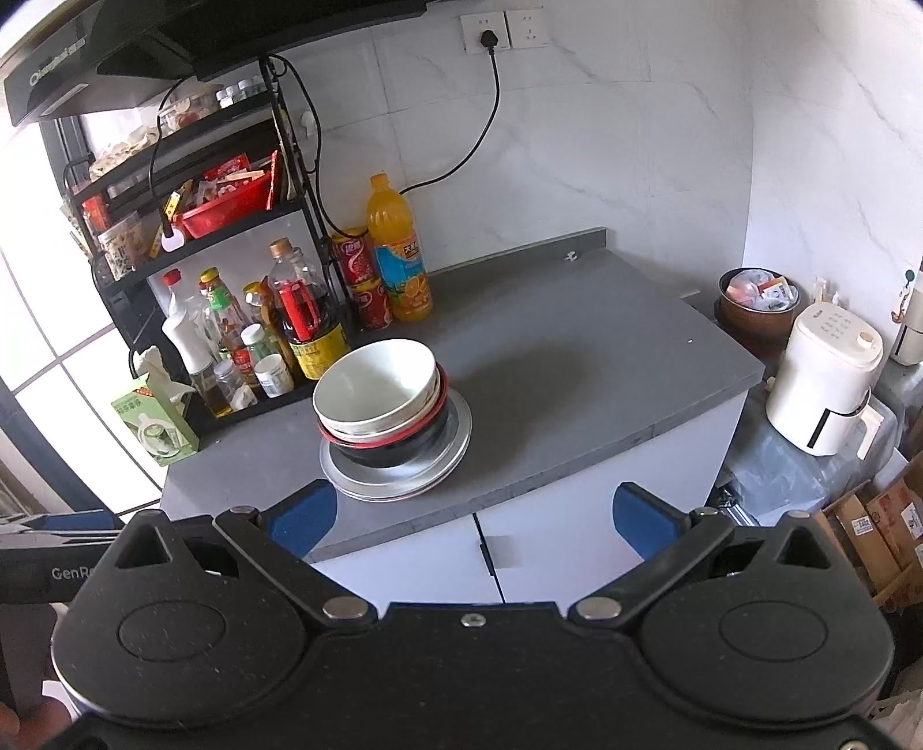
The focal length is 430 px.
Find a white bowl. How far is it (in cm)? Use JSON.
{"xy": [382, 383], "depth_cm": 56.5}
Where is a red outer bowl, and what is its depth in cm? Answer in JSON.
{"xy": [248, 199], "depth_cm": 54.1}
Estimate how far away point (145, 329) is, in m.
0.63
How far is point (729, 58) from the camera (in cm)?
72.8
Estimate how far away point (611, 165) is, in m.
0.85
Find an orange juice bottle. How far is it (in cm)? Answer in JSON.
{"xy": [392, 232], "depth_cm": 71.3}
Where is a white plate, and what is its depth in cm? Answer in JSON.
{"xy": [376, 485], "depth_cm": 48.7}
